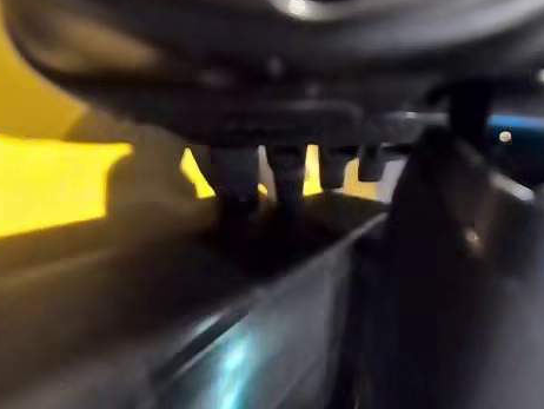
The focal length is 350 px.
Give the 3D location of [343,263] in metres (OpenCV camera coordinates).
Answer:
(0.017, 0.014, 0.084)

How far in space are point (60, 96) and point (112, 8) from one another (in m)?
0.069

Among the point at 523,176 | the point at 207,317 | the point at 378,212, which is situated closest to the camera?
the point at 523,176

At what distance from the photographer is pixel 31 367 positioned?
2.36 inches

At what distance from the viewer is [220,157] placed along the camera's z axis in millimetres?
90

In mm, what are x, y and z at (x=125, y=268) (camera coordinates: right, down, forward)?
(-32, 14, 81)

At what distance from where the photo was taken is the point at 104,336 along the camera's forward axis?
0.065m

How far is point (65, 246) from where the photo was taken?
8.2cm

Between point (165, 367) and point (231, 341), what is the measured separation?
13 mm

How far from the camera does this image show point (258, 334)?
0.248 ft

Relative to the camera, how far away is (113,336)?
65mm

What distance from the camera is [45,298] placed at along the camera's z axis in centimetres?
7.0

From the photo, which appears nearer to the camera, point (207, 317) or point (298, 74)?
point (298, 74)

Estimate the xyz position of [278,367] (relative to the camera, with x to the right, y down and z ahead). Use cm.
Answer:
(0.2, 3.7, 8.1)

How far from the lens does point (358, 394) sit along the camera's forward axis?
0.068m

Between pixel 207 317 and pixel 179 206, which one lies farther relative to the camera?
pixel 179 206

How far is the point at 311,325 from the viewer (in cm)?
8.3

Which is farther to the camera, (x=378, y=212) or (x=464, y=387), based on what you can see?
(x=378, y=212)

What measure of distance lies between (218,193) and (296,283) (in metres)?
0.037

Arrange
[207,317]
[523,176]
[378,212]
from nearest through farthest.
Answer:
[523,176] < [207,317] < [378,212]

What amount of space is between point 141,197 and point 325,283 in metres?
0.067

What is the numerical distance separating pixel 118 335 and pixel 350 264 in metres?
0.051
